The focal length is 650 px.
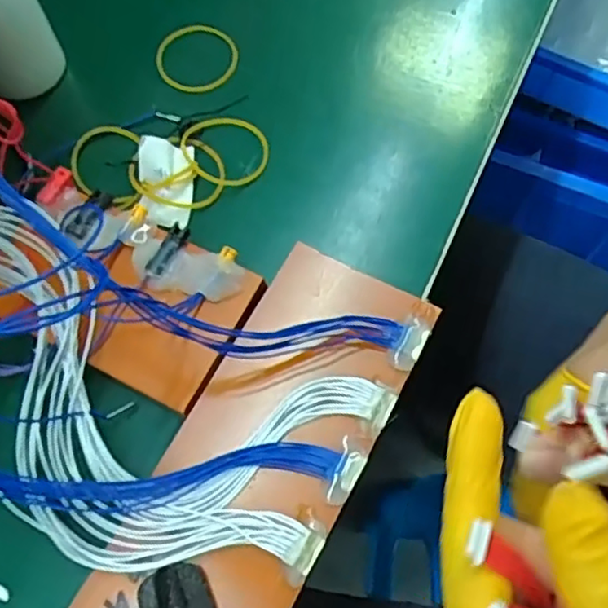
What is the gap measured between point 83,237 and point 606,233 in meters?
0.579

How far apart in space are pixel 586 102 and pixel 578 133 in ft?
0.148

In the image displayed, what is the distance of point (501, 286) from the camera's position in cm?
51.0

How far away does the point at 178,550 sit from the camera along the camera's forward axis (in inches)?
9.71

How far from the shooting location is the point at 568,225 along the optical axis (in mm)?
706

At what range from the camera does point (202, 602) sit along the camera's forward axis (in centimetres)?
23.9

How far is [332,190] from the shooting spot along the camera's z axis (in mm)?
330

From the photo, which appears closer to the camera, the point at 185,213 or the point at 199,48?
the point at 185,213

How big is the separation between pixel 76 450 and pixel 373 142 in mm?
207

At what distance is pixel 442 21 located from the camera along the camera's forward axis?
369mm

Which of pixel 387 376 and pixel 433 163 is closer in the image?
pixel 387 376

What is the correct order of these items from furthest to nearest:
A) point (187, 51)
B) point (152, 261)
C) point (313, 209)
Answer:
1. point (187, 51)
2. point (313, 209)
3. point (152, 261)

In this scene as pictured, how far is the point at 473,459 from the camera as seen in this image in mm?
205

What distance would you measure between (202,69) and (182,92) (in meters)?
0.018

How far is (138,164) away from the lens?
0.323 meters

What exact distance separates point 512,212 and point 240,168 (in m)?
0.469

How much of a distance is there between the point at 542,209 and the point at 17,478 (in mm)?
600

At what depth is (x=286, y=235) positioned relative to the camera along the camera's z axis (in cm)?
31.8

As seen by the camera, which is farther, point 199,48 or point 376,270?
point 199,48

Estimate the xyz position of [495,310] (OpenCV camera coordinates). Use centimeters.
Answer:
(15.3, 0.5, 51.7)

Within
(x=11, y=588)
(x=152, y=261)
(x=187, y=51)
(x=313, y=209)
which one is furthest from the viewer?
(x=187, y=51)

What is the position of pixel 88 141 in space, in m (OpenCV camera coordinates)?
(-0.113, -0.085, 0.340)

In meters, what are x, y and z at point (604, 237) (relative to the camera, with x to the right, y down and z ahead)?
(0.324, -0.072, 0.699)
